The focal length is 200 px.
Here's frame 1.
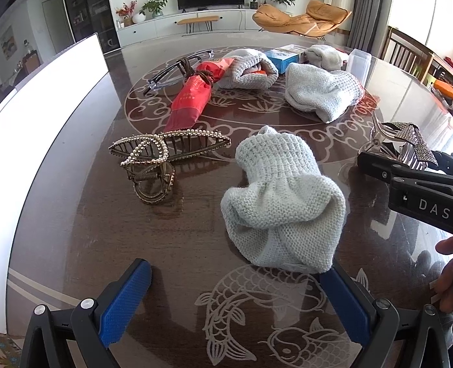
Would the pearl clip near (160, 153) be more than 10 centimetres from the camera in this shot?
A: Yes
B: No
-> A: Yes
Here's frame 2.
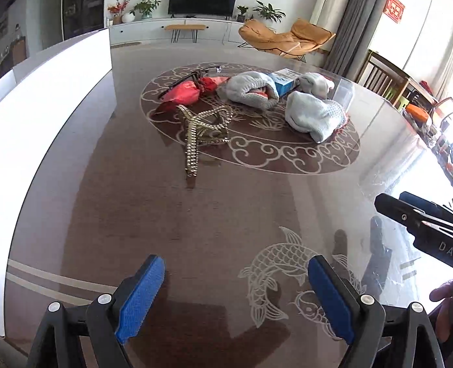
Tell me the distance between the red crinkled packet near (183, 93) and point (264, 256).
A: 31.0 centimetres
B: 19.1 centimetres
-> B: 19.1 centimetres
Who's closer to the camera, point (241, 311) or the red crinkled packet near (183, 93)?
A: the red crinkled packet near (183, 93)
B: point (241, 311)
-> B: point (241, 311)
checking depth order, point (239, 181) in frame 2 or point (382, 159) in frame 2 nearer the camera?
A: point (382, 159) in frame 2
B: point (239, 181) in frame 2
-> B: point (239, 181) in frame 2
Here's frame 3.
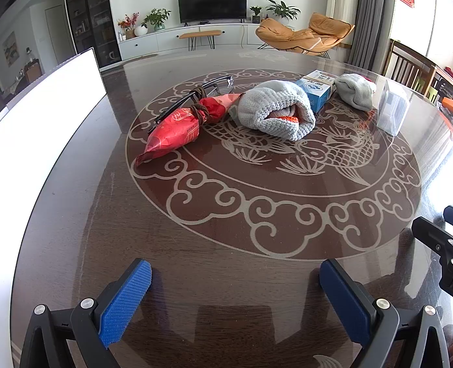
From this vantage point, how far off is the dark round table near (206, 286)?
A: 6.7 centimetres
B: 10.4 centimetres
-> B: 10.4 centimetres
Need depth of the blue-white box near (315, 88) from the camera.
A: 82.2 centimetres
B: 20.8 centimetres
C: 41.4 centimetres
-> B: 20.8 centimetres
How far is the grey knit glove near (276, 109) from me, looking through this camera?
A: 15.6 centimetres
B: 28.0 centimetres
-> A: 15.6 centimetres
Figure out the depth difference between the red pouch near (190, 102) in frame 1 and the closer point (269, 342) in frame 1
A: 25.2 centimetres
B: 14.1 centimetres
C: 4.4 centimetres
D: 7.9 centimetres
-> D: 7.9 centimetres
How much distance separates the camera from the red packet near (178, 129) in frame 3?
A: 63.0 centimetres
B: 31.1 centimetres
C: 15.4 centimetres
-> C: 15.4 centimetres
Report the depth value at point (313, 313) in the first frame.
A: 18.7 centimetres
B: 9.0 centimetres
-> B: 9.0 centimetres
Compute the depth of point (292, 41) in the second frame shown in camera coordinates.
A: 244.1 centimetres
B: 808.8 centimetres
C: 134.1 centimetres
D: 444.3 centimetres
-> C: 134.1 centimetres
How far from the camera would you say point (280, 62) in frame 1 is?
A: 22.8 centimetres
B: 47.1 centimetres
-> A: 22.8 centimetres
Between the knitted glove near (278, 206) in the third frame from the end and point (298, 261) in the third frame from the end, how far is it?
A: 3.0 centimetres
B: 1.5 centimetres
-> A: 3.0 centimetres
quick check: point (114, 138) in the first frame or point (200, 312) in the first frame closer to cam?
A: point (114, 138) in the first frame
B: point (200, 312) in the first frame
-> B: point (200, 312) in the first frame
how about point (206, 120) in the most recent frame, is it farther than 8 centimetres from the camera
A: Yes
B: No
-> A: Yes
